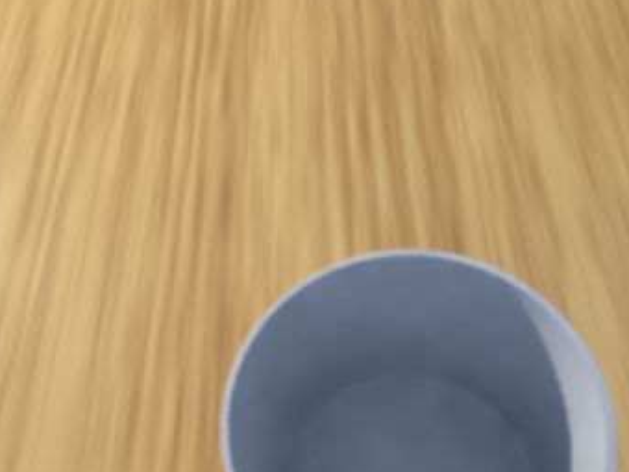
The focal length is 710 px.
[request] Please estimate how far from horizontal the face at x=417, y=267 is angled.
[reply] ~89 deg.
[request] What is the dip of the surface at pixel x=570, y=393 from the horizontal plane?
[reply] ~89 deg.
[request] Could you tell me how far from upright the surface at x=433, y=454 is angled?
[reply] ~90 deg.
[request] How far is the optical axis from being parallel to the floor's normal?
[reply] ~35 deg.
